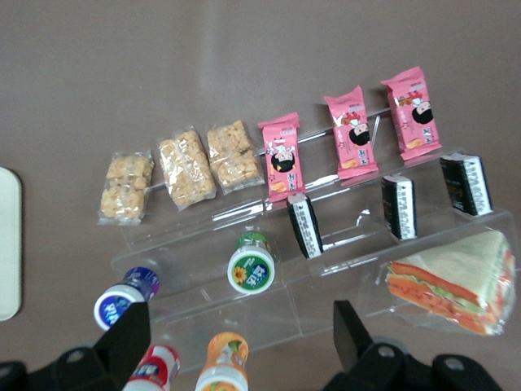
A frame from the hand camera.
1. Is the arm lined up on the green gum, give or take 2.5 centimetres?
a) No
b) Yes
a
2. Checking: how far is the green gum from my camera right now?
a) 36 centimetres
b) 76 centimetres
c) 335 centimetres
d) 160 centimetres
a
